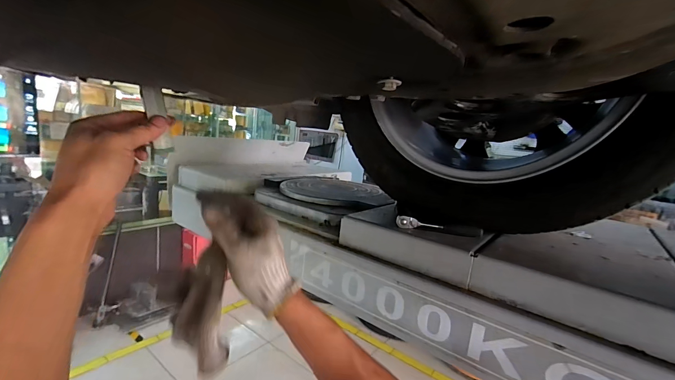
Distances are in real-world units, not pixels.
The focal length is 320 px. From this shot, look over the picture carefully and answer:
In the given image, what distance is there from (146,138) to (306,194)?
510 millimetres

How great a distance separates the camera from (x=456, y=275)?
48.8cm

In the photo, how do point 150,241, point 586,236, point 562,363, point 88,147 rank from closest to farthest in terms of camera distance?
point 88,147 → point 562,363 → point 586,236 → point 150,241

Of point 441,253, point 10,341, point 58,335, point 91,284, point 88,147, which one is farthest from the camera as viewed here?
point 91,284

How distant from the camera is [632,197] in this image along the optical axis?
1.455 ft

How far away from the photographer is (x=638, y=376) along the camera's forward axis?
36.8cm

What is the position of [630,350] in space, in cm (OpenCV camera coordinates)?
(34.3, 18.7, 37.5)

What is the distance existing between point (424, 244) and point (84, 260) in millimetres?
443

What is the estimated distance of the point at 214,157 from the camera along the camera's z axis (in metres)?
1.148

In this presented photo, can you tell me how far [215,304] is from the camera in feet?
1.182

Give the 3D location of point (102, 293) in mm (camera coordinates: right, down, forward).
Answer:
(-1549, 686, 2098)

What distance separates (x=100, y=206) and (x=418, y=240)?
0.436 meters

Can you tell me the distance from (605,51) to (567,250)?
0.464 metres

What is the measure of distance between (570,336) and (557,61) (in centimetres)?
38.6

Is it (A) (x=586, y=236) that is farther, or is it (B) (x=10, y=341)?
(A) (x=586, y=236)

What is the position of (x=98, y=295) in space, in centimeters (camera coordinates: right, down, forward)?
(-156.2, 69.0, 207.6)

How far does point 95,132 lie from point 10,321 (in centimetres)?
16.1

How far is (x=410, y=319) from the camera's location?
523mm

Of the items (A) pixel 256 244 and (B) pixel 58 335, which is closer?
(B) pixel 58 335

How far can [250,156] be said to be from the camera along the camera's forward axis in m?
1.223

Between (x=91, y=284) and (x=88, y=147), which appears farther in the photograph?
(x=91, y=284)

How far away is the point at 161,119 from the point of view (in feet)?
1.130

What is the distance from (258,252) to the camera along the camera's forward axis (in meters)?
0.341
